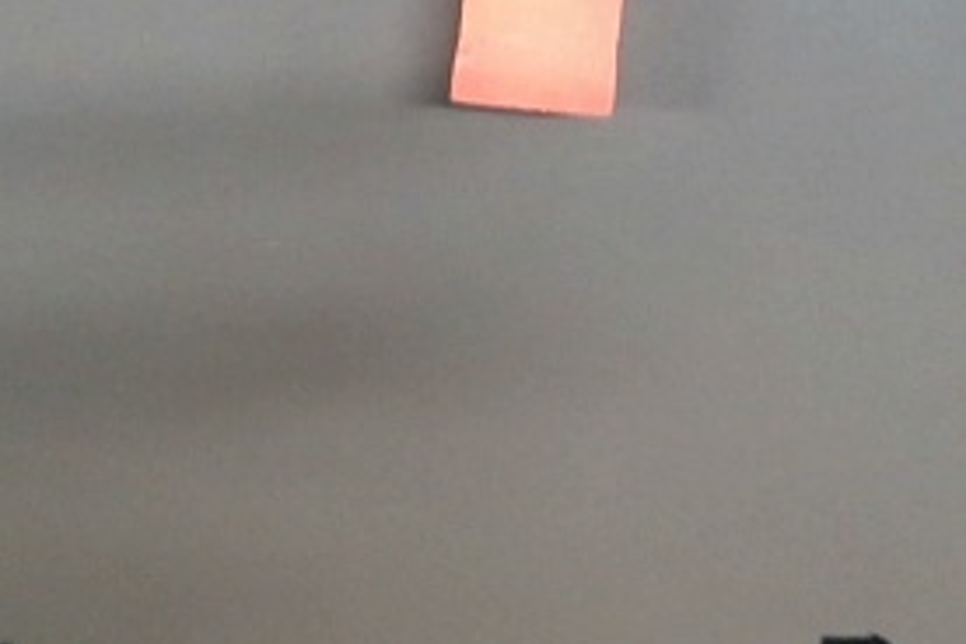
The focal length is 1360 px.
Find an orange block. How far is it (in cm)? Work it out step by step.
Position in the image: (540, 26)
Opposite edges: (462, 14), (619, 31)
Span in pixels = √((619 − 462)² + (31 − 14)²) = 158 px
Physical span ≈ 5.7 cm
Distance = focal length × physical span / span in pixels = 1360 × 5.7 / 158 = 49.1 cm
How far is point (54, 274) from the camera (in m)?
0.561
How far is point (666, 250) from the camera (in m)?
0.556
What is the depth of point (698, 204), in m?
0.552
